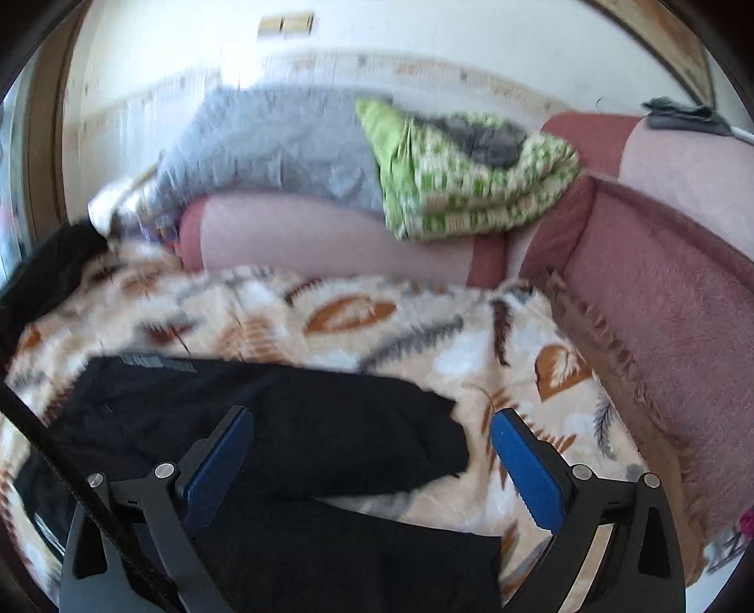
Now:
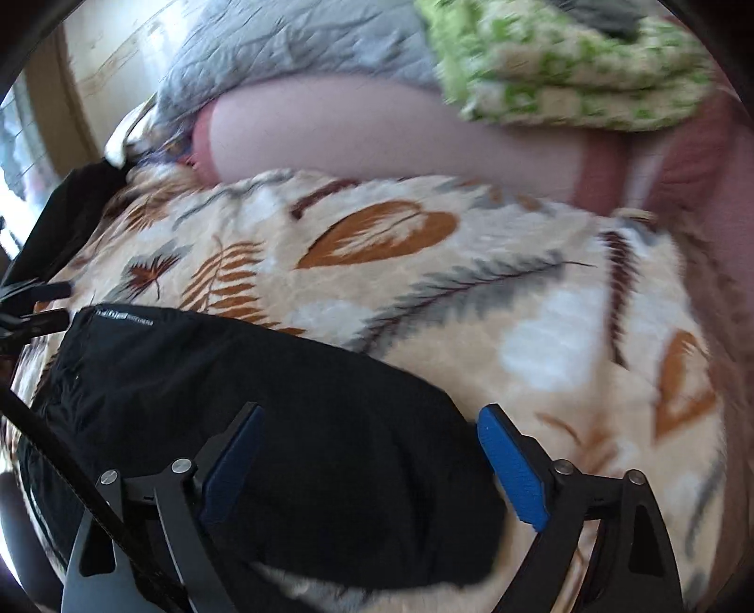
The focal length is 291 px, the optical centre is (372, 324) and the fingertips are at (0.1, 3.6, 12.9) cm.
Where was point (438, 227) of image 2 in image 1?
[383, 311]
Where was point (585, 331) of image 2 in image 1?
[481, 352]
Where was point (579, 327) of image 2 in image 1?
[477, 351]
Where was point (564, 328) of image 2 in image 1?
[468, 352]
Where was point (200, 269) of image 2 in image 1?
[225, 336]
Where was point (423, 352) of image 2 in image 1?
[393, 372]
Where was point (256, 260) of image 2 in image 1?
[272, 332]
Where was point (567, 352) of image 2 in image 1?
[471, 360]
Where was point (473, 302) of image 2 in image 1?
[413, 347]
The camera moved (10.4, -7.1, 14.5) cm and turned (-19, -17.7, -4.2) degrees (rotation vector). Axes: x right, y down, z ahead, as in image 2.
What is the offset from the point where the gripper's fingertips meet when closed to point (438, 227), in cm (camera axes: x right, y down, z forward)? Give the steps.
Same point in image 1: (383, 311)
Lens distortion: too large to triangulate
Depth by eye: about 28.4 cm
Right of the camera: about 6.8 cm
Down from the camera: about -10.0 cm
Offset = (right, down, depth) - fingertips = (6.8, -10.0, 28.4) - (0.1, 3.6, 12.9) = (6.7, -13.6, 15.5) cm
Between the fingers? no
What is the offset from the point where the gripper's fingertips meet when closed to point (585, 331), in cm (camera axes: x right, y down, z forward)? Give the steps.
Same point in image 1: (481, 352)
Lens distortion: large, but it mostly cancels out here
With the camera's turn undone = (481, 352) rotated by (19, 17.7, 4.2) degrees = (607, 263)
Disparity in y = 263 - 331 = -68 px
Pixels from centre = 263 - 324 = -61 px
Depth = (focal length * move down - pixels from centre * move ahead) / disparity = (291 * (-7.1) - (-61) * 14.5) / (-68) = (-2066.1 - (-884.5)) / (-68) = -1181.6 / (-68) = 17.4 cm
Right of the camera: about 15.9 cm
Down from the camera: about 0.5 cm
Offset = (right, down, depth) - fingertips = (15.9, 0.5, 17.4) - (0.1, 3.6, 12.9) = (15.8, -3.1, 4.5) cm
Between the fingers? no
